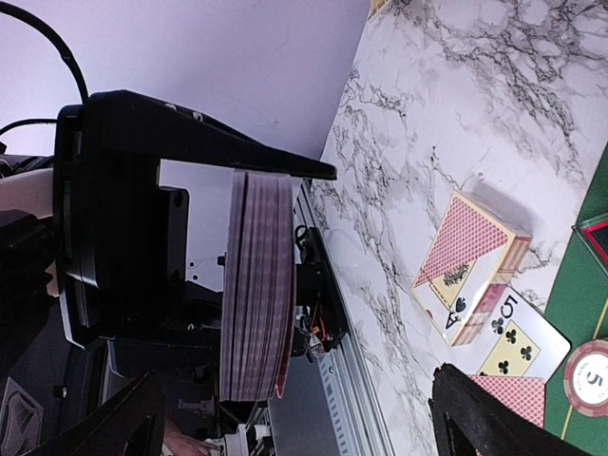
Relative to the camera, the spot at column 352, row 337 sits at a depth of thirty-eight centimetres.
Relative to the camera, the spot at column 158, row 68 sits at a depth of forty-three centimetres.
Relative to the camera, the spot at column 334, row 335 sits at a depth of forty-one centimetres.
Relative to the camera, the spot at column 103, row 389 sits at a depth of three hundred fifty-five centimetres.
Relative to the camera, the spot at column 345, row 28 sits at a depth of forty-three centimetres.
